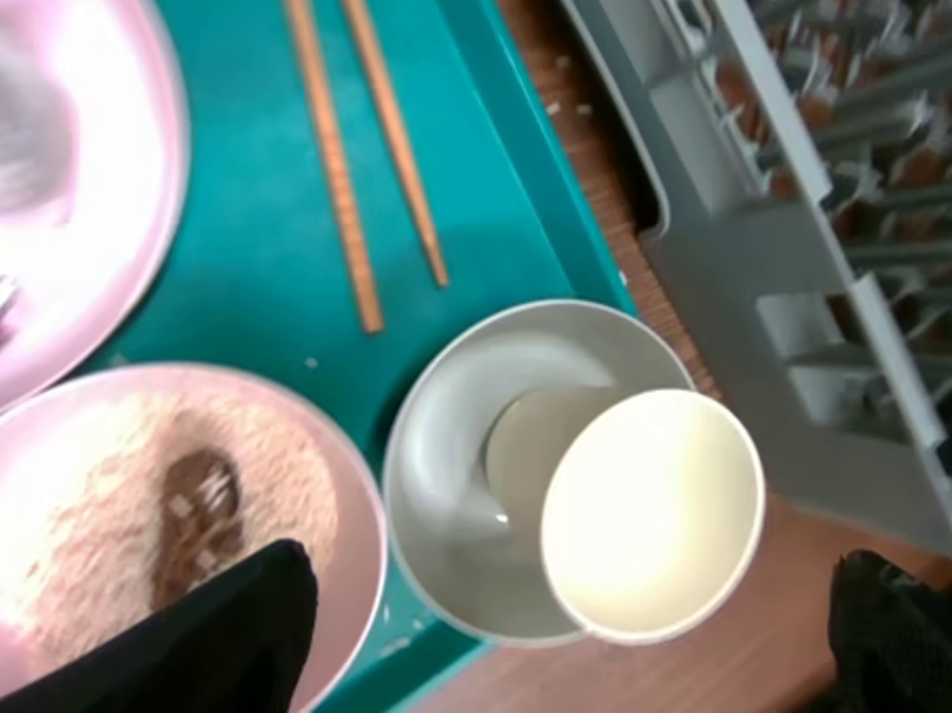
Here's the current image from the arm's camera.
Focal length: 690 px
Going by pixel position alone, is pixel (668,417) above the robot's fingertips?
yes
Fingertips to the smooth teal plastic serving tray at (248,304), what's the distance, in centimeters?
18.4 centimeters
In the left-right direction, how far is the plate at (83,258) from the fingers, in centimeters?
15.3 centimeters left
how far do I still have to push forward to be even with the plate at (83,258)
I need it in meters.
0.128 meters
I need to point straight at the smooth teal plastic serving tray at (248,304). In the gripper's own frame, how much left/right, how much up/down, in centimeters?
11.2 centimeters left and 2.2 centimeters down
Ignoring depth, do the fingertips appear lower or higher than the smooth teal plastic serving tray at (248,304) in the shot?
lower
